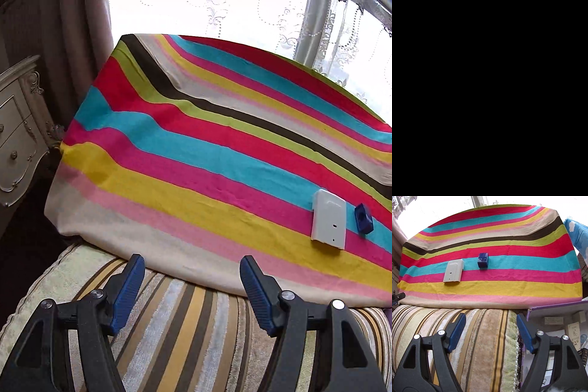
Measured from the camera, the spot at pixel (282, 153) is 30.5 centimetres away.
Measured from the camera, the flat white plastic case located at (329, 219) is 20.5 centimetres away.
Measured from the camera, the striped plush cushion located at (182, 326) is 10.7 centimetres away.
